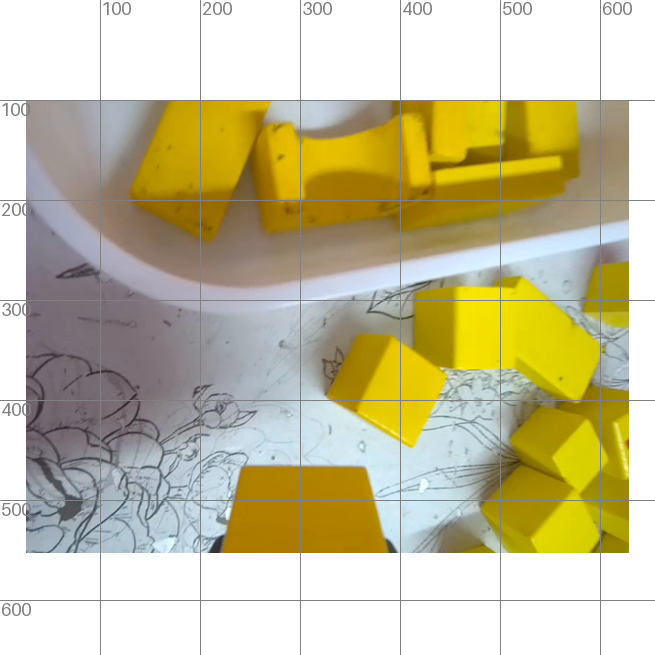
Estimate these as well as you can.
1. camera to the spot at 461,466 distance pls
7.5 inches.
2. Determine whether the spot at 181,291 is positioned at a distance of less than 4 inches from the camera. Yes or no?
Yes.
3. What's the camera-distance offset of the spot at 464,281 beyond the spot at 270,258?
1.4 inches.
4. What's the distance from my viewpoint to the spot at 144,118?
5.4 inches.
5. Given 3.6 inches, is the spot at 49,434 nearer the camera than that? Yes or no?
No.
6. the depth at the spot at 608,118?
7.5 inches.
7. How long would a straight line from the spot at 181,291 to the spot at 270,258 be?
2.8 inches.
